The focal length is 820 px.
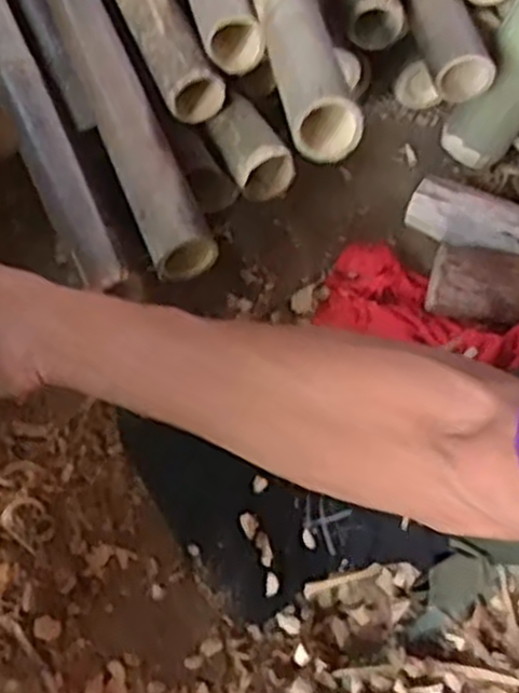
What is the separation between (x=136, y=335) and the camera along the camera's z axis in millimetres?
461

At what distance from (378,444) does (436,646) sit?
26.8 centimetres

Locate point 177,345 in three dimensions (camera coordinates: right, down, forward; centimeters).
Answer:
(-4.5, -0.2, 45.4)

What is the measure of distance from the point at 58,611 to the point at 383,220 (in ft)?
1.630

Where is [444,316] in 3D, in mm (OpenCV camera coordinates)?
(163, -30, 749)

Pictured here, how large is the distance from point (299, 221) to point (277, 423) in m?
0.454

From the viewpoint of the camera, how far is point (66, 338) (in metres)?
0.471

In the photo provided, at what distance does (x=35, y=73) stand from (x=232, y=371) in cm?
50.1

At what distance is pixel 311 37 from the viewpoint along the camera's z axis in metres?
0.600

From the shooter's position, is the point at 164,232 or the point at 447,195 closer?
the point at 164,232

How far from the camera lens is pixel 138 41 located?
80.8cm

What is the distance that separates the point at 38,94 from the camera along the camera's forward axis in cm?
78.4

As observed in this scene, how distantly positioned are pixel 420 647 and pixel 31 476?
12.50 inches

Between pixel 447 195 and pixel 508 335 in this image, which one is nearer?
pixel 508 335

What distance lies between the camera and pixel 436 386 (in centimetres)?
40.0

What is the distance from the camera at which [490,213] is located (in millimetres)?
779

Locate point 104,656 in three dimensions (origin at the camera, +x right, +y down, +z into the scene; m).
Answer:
(-0.111, 0.214, 0.611)

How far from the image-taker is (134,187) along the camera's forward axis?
2.292 feet

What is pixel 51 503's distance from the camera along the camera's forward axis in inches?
26.30

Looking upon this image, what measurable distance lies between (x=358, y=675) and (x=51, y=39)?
0.687 meters
